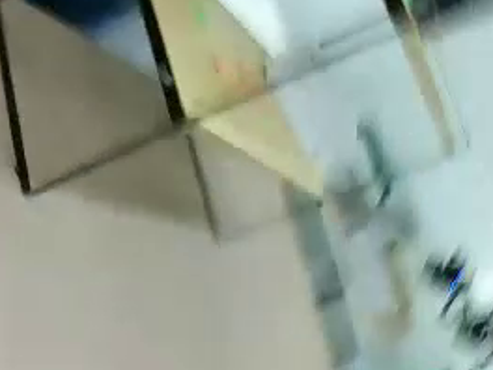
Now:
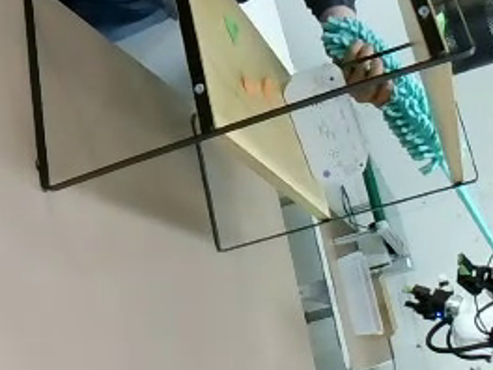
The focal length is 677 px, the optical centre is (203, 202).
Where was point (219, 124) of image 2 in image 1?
[191, 114]
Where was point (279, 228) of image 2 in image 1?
[281, 211]
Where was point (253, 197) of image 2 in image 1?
[250, 181]
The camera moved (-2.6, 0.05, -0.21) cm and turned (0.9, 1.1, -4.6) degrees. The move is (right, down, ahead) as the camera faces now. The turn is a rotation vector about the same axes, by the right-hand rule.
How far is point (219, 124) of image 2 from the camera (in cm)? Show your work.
In image 1: (191, 114)
Lens distortion: small
Corrected for the turn = (191, 114) rotated by (-0.9, -1.1, 4.6) degrees = (185, 124)
Parallax in x = 185 − 219 = -34 px
Pixels from centre = 185 − 203 = -18 px
Depth = (focal length × move right − pixels from centre × move ahead) / parallax = (677 × (-2.6) − (-18) × (-0.21)) / (-34) = (-1760.2 − 3.78) / (-34) = -1763.98 / (-34) = 51.9 cm
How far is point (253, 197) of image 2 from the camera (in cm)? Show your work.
In image 1: (250, 181)
Lens distortion: small
Corrected for the turn = (250, 181) rotated by (-0.9, -1.1, 4.6) degrees = (238, 195)
Parallax in x = 238 − 253 = -15 px
Pixels from centre = 238 − 203 = 35 px
Depth = (focal length × move right − pixels from centre × move ahead) / parallax = (677 × (-2.6) − 35 × (-0.21)) / (-15) = (-1760.2 − (-7.35)) / (-15) = -1752.85 / (-15) = 116.9 cm
